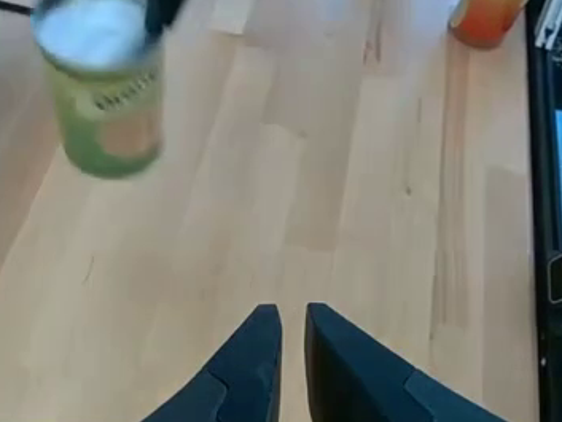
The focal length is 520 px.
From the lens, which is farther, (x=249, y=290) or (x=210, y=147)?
(x=210, y=147)

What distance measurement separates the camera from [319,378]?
0.089 metres

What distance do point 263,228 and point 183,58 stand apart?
226mm

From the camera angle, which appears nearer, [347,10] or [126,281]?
[126,281]

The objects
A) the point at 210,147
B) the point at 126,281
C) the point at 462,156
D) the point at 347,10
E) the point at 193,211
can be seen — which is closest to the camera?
the point at 126,281

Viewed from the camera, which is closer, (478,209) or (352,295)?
(352,295)

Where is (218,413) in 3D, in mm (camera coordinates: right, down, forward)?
(-7, 24, 60)

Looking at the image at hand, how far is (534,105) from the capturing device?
60.6 centimetres

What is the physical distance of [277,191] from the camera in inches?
19.89

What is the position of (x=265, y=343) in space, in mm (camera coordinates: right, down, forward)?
(-3, 22, 83)

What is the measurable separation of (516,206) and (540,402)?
191mm

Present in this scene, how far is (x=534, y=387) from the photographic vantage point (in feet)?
1.467

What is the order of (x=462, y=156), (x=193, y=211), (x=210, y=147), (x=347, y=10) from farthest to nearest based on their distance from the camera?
(x=347, y=10) > (x=462, y=156) > (x=210, y=147) > (x=193, y=211)

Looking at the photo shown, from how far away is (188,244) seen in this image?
1.527ft

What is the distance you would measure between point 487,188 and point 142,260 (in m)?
0.351

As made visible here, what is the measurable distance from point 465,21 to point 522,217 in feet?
0.801

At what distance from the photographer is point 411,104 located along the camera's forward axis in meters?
0.583

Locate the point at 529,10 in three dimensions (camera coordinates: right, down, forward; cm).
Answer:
(31.0, -25.2, 68.5)

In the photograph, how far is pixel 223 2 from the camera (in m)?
0.624

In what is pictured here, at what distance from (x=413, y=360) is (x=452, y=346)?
40mm

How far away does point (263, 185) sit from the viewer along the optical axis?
0.507 m

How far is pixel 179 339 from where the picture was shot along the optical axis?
0.421m

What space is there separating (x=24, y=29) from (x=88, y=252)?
0.293 metres
